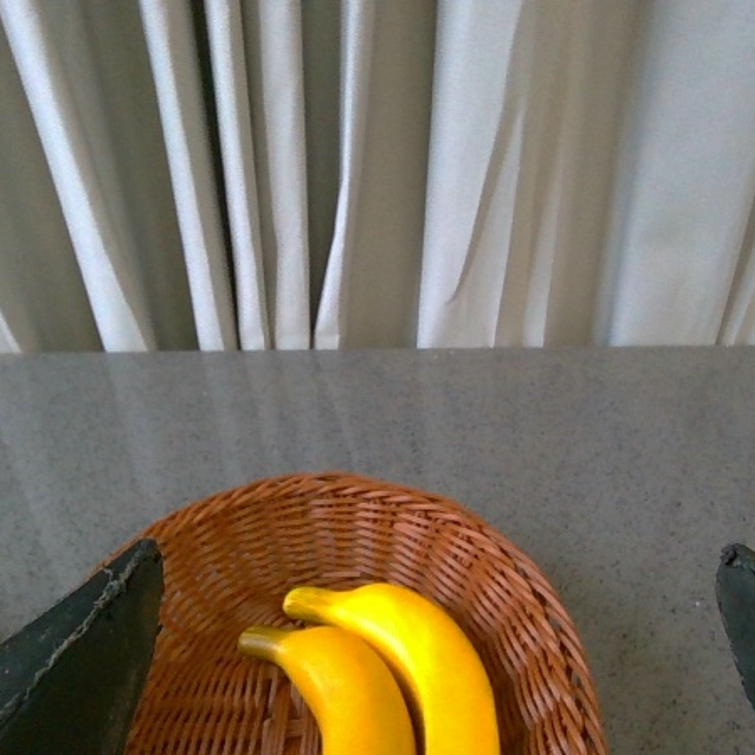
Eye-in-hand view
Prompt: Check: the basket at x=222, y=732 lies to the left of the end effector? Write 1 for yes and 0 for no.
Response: 1

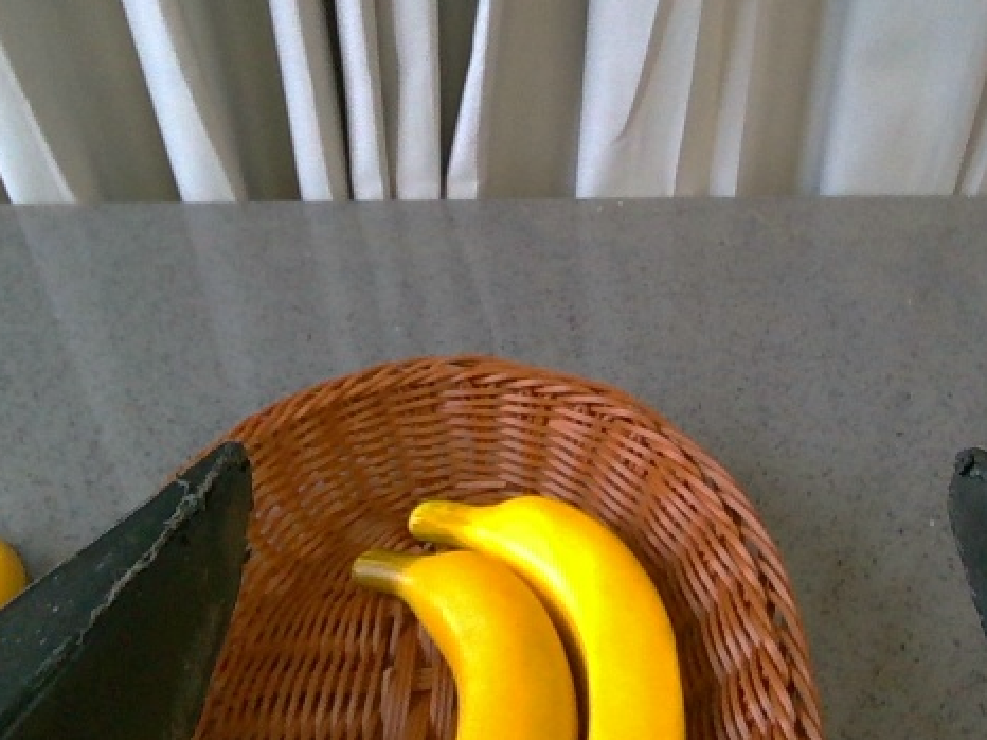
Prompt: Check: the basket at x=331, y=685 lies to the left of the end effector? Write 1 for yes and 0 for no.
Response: 1

